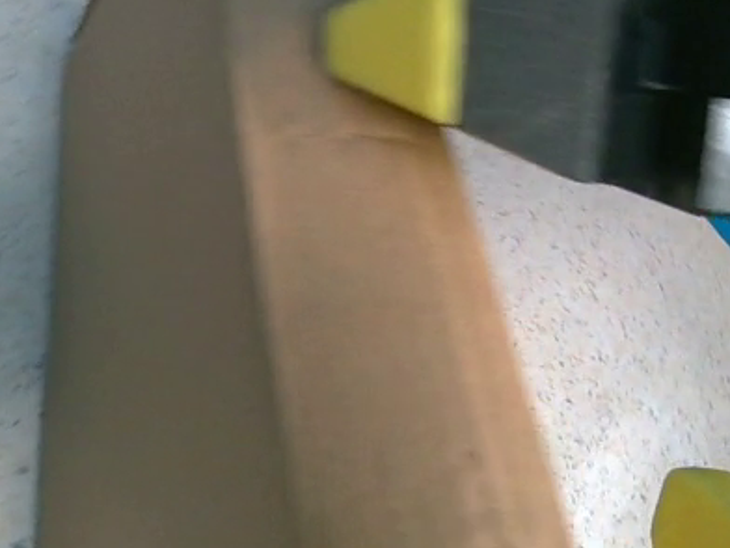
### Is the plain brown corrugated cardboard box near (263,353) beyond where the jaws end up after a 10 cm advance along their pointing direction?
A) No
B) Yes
A

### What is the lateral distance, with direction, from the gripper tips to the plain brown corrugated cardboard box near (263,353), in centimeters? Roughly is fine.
1 cm to the left

